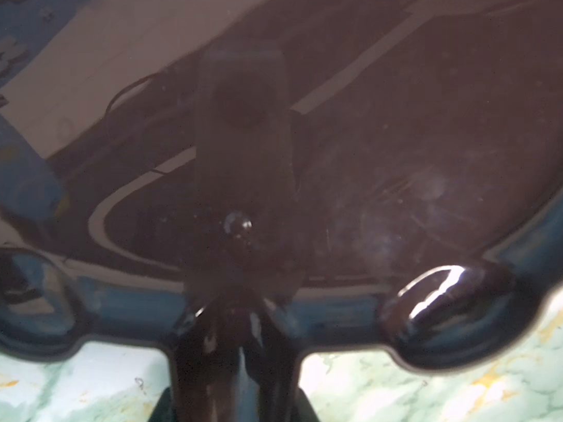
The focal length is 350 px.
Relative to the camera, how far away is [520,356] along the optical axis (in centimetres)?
13.3

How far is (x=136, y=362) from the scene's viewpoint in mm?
108

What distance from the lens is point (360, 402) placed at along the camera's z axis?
126 millimetres

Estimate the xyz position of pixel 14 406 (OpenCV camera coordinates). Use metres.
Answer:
(-0.089, 0.061, 0.104)

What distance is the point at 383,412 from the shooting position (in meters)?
0.129

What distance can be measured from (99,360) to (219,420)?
0.054 metres

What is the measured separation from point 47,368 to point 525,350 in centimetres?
16.0

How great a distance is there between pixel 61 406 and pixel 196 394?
6.6 centimetres

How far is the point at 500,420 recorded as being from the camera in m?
0.138

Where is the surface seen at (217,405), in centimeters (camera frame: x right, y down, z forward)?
(-1.5, 4.2, 7.9)

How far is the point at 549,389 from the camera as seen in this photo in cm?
13.9

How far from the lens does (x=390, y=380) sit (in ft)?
0.415

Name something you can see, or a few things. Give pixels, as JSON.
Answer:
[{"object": "glossy dark brown dustpan", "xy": [412, 134]}]

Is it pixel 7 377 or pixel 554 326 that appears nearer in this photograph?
pixel 7 377

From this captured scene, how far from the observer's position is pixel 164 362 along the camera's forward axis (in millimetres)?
110

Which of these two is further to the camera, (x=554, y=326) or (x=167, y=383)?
(x=554, y=326)
